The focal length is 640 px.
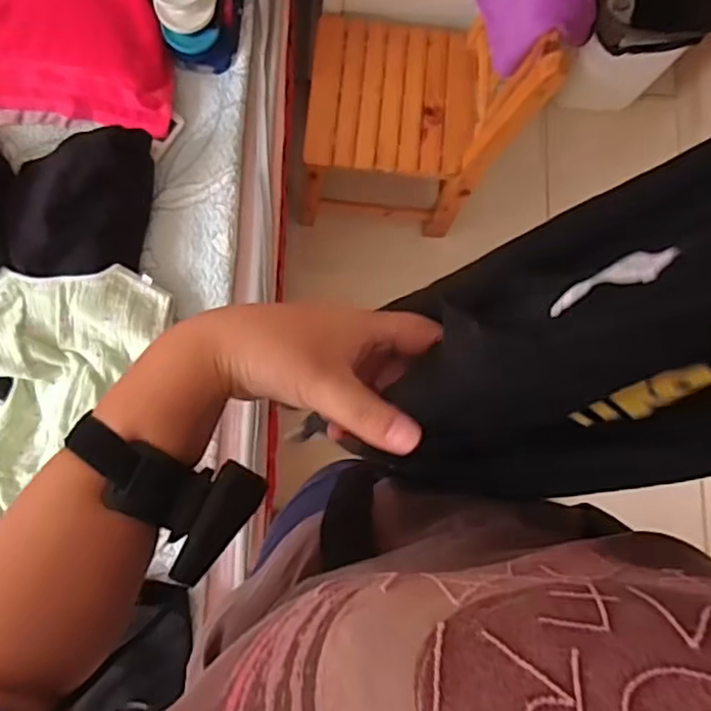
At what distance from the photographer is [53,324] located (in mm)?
874

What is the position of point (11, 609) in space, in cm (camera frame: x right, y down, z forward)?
(-16.1, 11.9, 27.7)

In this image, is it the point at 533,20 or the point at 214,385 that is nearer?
the point at 214,385

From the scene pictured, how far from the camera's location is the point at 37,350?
33.78 inches

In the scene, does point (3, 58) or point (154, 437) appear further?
point (3, 58)

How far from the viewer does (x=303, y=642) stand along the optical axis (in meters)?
0.179

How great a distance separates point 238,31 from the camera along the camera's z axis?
101.4 centimetres

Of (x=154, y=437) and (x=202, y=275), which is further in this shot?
(x=202, y=275)

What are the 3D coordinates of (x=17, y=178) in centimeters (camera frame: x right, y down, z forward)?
(-51.5, -26.8, 91.3)

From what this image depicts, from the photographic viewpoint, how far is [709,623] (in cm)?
19.0

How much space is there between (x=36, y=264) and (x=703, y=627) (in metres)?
0.892

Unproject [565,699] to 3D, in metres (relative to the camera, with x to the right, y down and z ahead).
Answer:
(0.051, 0.087, 0.166)

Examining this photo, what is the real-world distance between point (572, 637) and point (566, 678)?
0.046ft

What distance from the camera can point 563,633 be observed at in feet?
0.602

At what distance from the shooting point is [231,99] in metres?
0.987

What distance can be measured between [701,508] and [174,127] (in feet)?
3.739

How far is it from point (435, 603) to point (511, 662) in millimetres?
26

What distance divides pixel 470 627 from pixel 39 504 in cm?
22.4

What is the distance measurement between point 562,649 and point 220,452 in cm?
77.5

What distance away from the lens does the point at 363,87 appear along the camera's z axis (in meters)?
1.087

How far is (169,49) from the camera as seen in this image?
0.957 m
